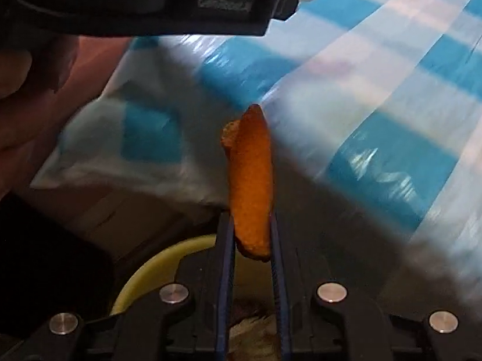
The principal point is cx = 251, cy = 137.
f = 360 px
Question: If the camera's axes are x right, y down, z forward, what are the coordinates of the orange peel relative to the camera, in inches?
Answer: [0.0, 0.6, 5.0]

